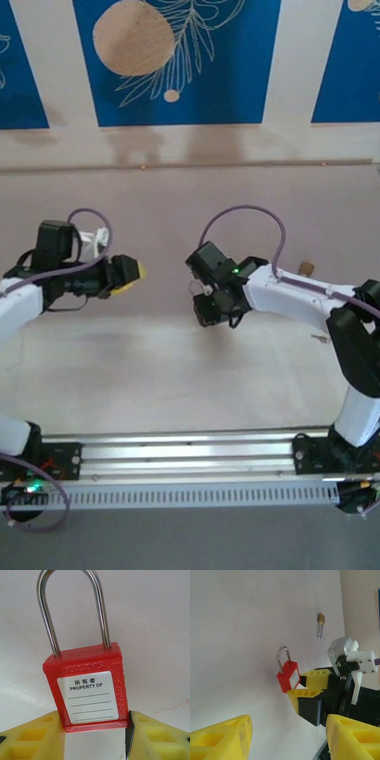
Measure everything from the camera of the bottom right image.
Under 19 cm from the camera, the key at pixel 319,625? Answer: No
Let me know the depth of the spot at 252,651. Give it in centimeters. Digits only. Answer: 25.5
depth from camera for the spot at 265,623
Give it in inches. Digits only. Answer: 11.0
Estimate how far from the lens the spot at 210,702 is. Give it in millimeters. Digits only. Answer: 198
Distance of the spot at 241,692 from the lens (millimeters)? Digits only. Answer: 236
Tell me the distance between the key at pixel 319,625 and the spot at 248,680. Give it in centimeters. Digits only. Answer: 30.1
